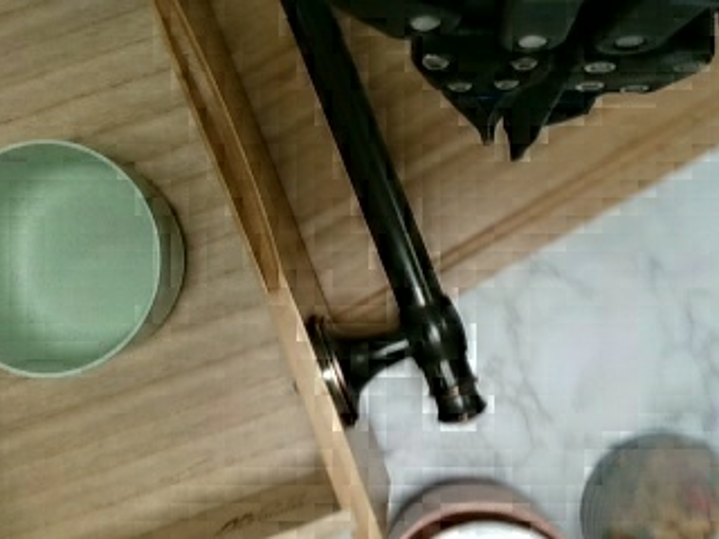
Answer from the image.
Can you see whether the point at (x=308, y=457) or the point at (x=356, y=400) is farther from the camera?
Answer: the point at (x=308, y=457)
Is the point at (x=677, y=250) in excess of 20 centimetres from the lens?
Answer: yes
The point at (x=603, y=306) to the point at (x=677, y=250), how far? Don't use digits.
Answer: five centimetres
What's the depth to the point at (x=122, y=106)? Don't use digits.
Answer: thirty-eight centimetres
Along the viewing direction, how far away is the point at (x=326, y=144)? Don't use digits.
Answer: thirty-nine centimetres
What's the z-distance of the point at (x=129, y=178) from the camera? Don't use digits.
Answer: thirty-three centimetres
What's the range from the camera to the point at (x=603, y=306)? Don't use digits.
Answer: forty centimetres
